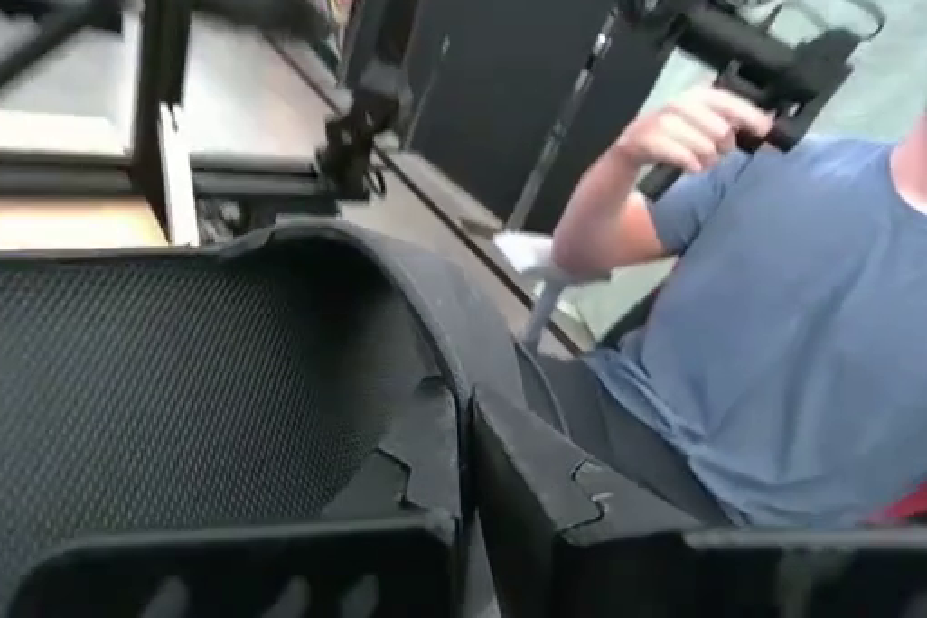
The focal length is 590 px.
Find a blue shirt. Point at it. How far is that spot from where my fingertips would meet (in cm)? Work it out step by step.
Where the fingertips would meet: at (465, 401), depth ~ 11.0 cm
Blue shirt: at (794, 371), depth ~ 66.2 cm
Forward = object depth - fingertip depth = 66.2 - 11.0 = 55.2 cm
Right of the fingertips ~ 42.7 cm
Down from the fingertips ~ 6.4 cm
Straight-line distance = sqrt(forward**2 + right**2 + down**2) = sqrt(55.2**2 + 42.7**2 + 6.4**2) = 70.1 cm
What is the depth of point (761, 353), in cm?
68.3
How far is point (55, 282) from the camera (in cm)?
13.0
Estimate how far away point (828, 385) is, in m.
0.643
